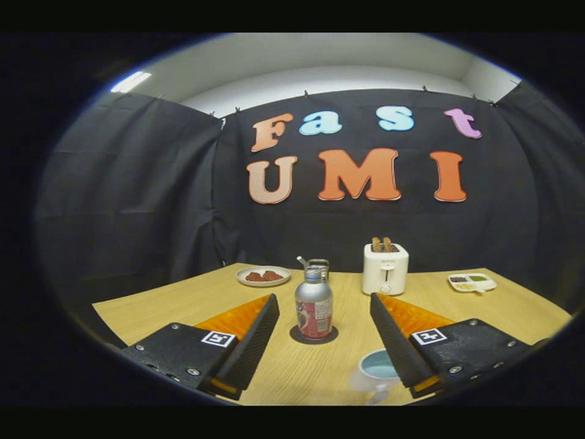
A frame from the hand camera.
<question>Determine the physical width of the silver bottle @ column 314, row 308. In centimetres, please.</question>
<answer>around 6.8 cm</answer>
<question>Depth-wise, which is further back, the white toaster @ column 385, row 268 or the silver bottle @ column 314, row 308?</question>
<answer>the white toaster</answer>
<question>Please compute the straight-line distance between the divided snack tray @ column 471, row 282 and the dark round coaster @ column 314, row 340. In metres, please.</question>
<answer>around 0.576 m</answer>
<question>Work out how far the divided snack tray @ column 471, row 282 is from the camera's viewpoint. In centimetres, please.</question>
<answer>around 52.1 cm</answer>
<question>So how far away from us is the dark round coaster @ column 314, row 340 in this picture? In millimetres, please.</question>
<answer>around 356 mm</answer>
